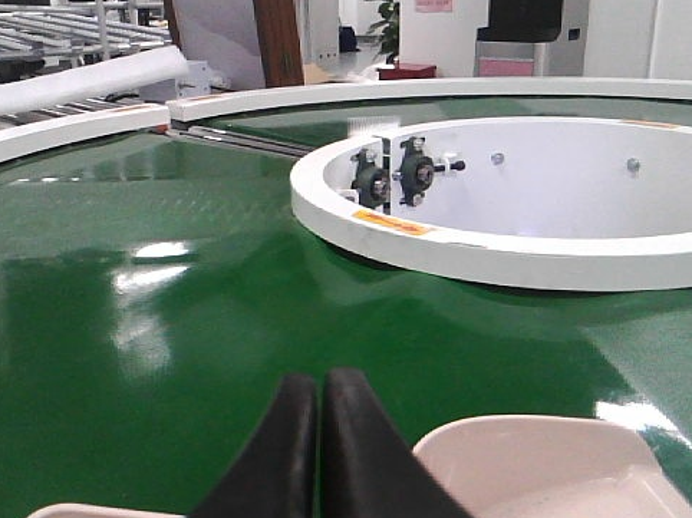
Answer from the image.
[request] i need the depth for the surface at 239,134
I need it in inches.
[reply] 50.4 in
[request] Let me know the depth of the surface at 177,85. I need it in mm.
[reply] 1844 mm
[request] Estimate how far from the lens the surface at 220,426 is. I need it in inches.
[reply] 16.8 in
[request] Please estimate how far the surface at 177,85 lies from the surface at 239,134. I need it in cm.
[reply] 65.8 cm
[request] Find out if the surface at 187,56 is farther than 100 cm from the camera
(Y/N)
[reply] Y
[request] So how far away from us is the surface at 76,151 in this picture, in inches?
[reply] 45.7 in
